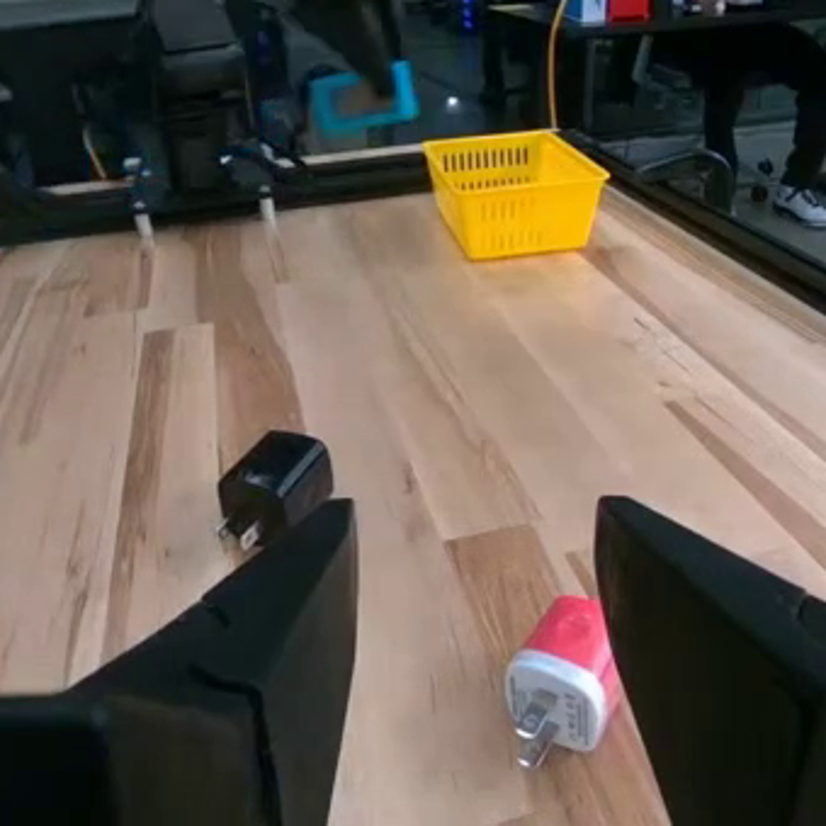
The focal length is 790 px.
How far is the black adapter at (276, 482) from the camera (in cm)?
32.5
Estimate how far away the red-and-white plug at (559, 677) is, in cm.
22.4
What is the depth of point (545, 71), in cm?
313.6
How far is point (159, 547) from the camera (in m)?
0.332
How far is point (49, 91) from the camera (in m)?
1.131
